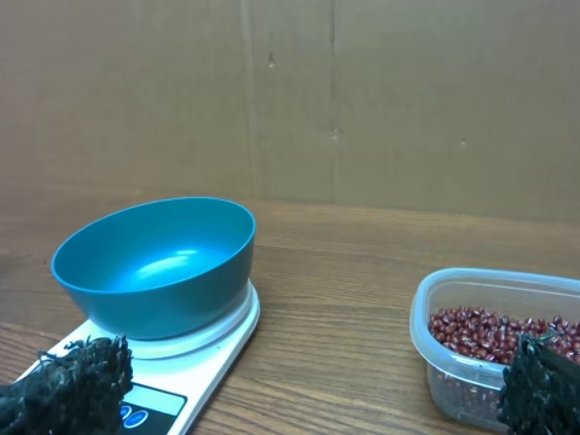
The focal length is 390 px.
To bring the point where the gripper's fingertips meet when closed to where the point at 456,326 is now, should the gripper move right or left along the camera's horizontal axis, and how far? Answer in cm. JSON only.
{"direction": "right", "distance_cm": 12.2}

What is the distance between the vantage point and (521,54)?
46.9cm

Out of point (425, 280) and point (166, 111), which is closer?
point (425, 280)

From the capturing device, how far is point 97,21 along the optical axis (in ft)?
2.17

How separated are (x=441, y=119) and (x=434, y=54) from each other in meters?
0.09

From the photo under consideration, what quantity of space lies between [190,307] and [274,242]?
245 millimetres

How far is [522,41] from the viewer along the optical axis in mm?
463

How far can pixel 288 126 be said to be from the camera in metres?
0.62

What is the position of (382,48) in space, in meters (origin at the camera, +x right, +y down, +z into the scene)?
(0.128, -0.232, 0.528)

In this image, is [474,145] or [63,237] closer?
[474,145]

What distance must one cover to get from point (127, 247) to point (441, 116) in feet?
1.42

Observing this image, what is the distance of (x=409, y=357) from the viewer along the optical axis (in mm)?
332

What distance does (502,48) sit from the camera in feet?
1.56

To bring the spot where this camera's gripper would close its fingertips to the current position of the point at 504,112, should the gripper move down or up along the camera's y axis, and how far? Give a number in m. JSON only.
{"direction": "up", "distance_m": 0.175}

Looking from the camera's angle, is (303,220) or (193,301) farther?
(303,220)

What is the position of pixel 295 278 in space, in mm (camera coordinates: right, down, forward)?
(7, 71, 458)

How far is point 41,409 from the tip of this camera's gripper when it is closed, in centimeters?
5.6

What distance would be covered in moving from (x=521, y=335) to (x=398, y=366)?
10.1cm

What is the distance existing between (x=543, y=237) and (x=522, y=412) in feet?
1.65

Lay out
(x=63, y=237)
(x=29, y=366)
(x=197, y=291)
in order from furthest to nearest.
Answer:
1. (x=63, y=237)
2. (x=29, y=366)
3. (x=197, y=291)

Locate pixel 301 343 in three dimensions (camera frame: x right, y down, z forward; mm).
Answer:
(11, 116, 360)

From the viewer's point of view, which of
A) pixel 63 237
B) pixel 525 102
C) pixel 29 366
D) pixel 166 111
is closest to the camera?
pixel 29 366

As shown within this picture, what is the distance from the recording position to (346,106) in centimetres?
57.8

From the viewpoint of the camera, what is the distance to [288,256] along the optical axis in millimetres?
503

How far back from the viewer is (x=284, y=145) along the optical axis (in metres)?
0.64

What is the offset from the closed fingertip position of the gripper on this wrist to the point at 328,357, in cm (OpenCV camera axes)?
(2.6, 8.8, 24.7)

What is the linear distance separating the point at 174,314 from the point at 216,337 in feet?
0.16
